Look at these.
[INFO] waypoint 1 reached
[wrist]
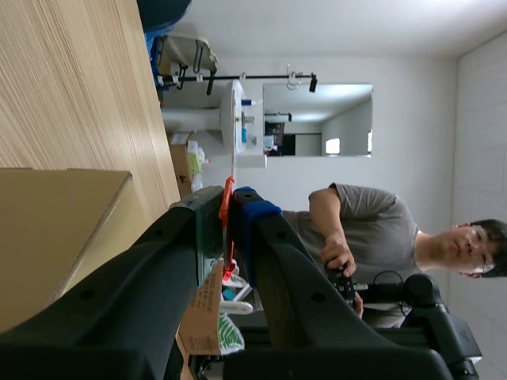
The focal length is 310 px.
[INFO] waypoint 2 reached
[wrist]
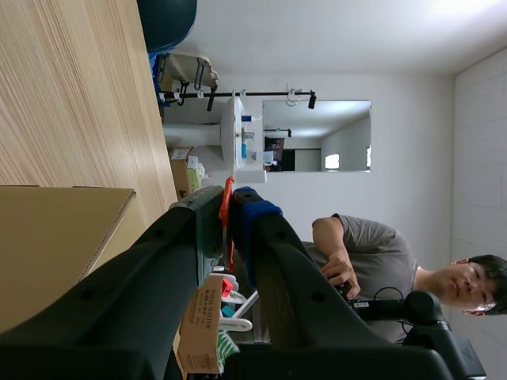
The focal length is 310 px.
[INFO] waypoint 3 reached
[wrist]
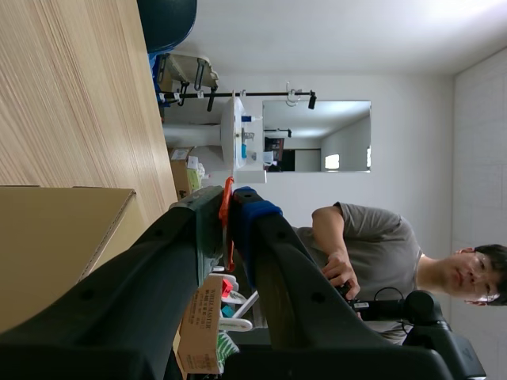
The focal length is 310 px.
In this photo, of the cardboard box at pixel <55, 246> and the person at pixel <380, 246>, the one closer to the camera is the cardboard box.
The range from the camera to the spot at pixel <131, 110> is 0.4 metres.
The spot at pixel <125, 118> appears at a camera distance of 0.4 metres.
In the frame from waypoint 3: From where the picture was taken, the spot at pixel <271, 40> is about 1.9 metres away.
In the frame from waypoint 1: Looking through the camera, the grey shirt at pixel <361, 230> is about 1.0 metres away.
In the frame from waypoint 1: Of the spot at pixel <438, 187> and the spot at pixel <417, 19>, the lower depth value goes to the spot at pixel <417, 19>.
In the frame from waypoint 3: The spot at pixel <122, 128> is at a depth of 0.4 metres.
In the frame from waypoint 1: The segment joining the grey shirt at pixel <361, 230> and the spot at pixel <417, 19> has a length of 1.6 metres.
